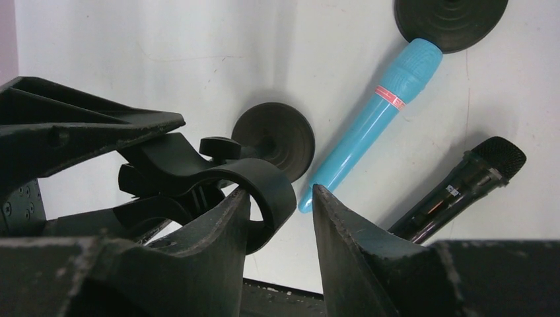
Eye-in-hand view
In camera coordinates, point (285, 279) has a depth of 15.6 inches.
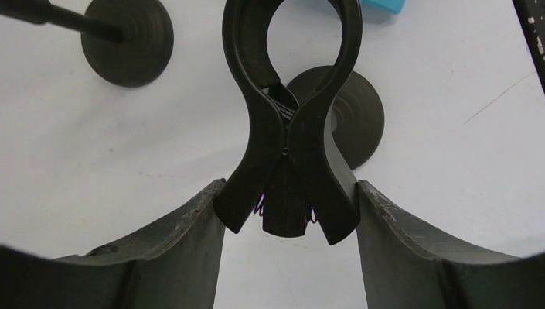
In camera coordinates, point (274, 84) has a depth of 4.7 inches.
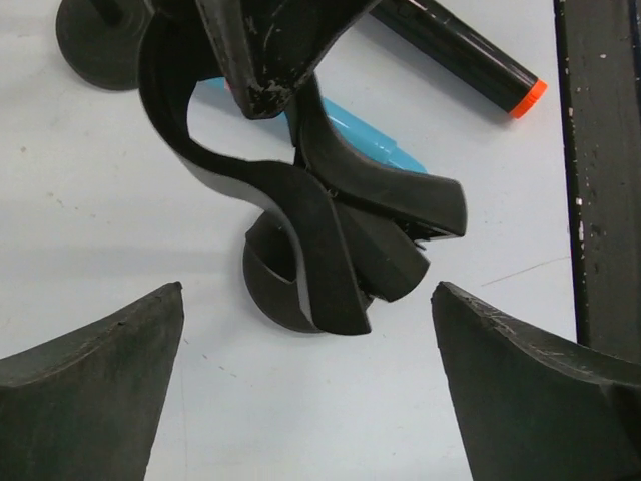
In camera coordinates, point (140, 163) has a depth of 14.0 inches.
